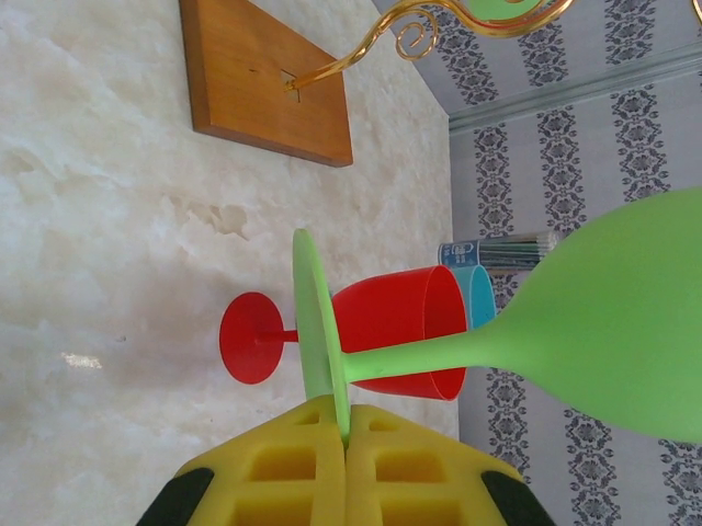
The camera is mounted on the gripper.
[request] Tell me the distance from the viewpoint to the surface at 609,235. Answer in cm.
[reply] 11.6 cm
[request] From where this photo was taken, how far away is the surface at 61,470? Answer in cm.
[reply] 22.5 cm
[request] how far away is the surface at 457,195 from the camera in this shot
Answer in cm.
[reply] 95.4 cm
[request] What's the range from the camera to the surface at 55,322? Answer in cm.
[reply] 23.0 cm
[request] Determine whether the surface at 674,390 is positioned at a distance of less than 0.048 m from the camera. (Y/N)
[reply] N
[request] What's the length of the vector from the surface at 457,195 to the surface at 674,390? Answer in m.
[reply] 0.889 m
